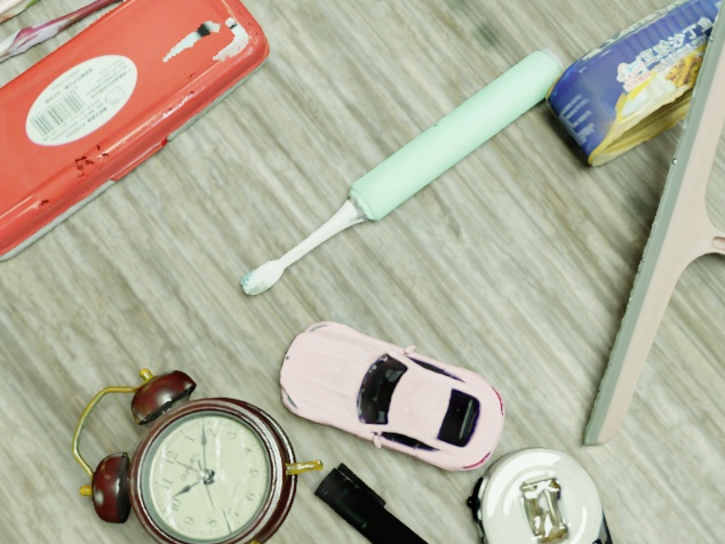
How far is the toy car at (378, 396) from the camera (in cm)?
55.6
